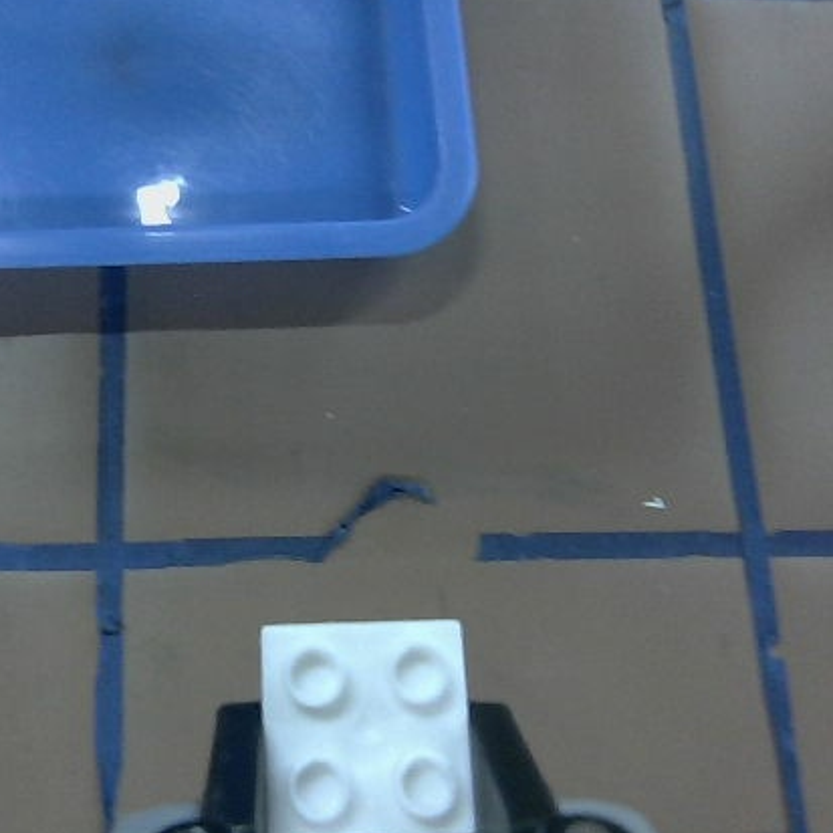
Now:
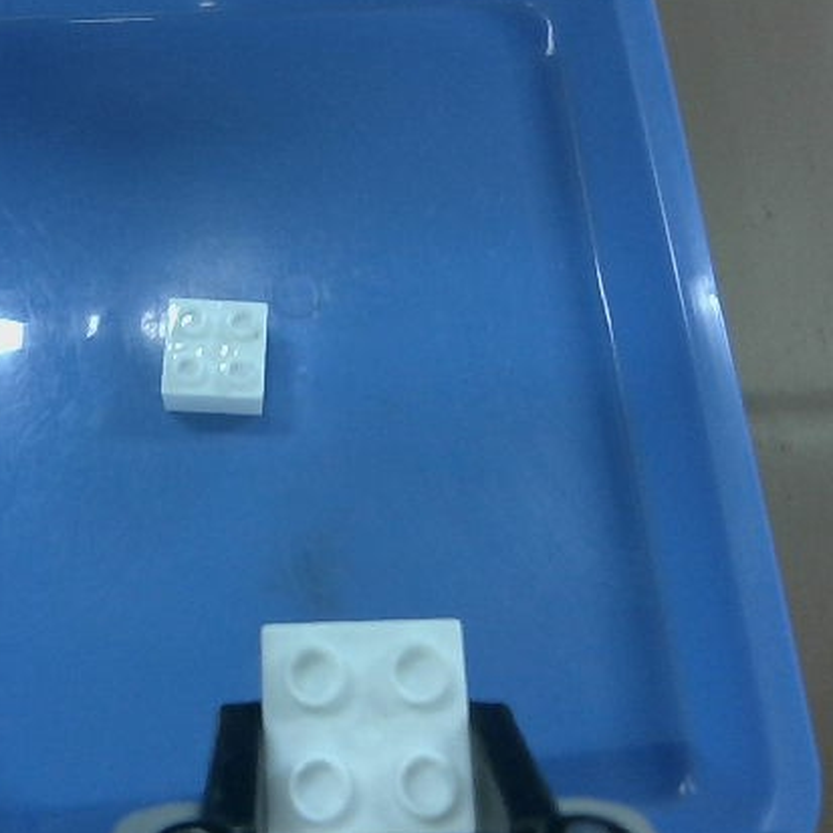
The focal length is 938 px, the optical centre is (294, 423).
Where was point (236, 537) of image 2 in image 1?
[62, 30]
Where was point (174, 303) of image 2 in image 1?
out of view
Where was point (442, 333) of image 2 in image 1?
out of view
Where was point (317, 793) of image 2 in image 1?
moved
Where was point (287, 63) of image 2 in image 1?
out of view
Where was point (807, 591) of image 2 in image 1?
[510, 87]
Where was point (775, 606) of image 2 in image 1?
[455, 52]
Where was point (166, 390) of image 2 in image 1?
out of view
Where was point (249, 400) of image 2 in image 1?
out of view
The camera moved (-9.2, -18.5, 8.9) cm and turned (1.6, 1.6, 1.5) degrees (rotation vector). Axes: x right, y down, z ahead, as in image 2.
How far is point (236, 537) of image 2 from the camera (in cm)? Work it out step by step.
In image 1: (62, 30)
Lens distortion: small
Without the rotation = (62, 30) rotated by (-1.6, -1.6, -1.5) degrees = (27, 64)
Parallax in y = 64 - 537 = -473 px
Pixels from centre = 64 - 423 = -359 px
Depth = (focal length * move down - pixels from centre * move ahead) / parallax = (938 * (-18.5) - (-359) * 8.9) / (-473) = (-17353 - (-3195.1)) / (-473) = -14157.9 / (-473) = 29.9 cm
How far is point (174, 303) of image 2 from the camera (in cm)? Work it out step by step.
In image 1: out of view, so can't triangulate
Estimated depth ~ 29.8 cm
